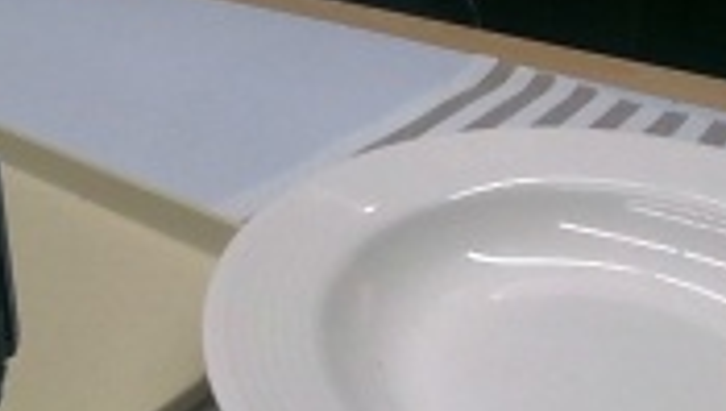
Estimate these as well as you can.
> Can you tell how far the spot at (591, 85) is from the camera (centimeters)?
Around 46.9 cm.
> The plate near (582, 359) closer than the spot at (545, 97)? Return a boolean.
True
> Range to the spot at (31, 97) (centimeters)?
Around 45.6 cm.
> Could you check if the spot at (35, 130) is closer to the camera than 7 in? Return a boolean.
False
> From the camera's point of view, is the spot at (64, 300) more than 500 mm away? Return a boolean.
False
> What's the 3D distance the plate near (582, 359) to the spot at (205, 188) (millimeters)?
Around 171 mm.
